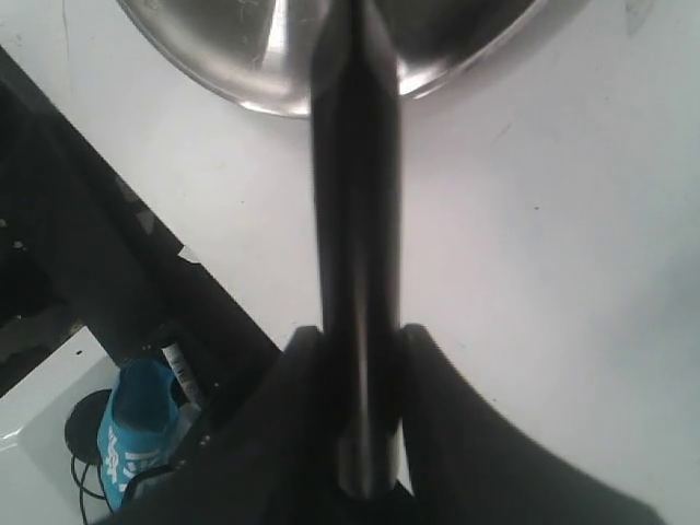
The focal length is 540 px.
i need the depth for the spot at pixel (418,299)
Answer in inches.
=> About 9.8 inches
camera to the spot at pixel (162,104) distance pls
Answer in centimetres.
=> About 29.2 centimetres
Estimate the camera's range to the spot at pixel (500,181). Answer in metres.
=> About 0.218 metres
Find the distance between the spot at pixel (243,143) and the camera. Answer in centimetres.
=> About 27.4 centimetres
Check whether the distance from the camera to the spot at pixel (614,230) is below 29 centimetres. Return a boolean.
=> True
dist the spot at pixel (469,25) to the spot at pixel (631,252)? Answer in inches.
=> About 4.1 inches
